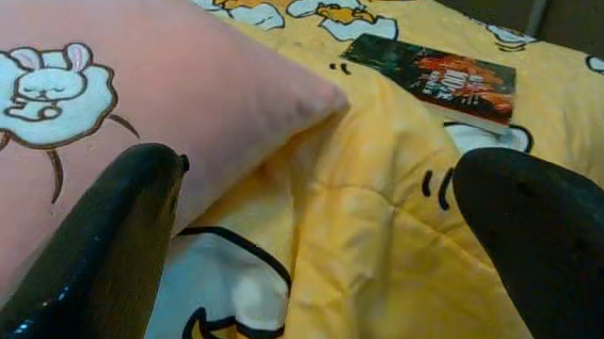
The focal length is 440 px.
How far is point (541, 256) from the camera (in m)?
0.076
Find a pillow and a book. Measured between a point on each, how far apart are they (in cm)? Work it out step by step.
Pillow: pixel (78, 64), depth ≈ 24.5 cm
Book: pixel (472, 91), depth ≈ 48.4 cm
Gap in the image plane ≈ 31.9 cm
Depth gap = 48.4 − 24.5 = 23.9 cm
Total distance = √(gap in the image plane² + depth gap²) = √(31.9² + 23.9²) = 39.9 cm
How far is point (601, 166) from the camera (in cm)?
49.3
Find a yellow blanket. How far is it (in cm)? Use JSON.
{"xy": [336, 269], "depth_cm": 28.5}
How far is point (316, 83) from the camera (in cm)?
32.7
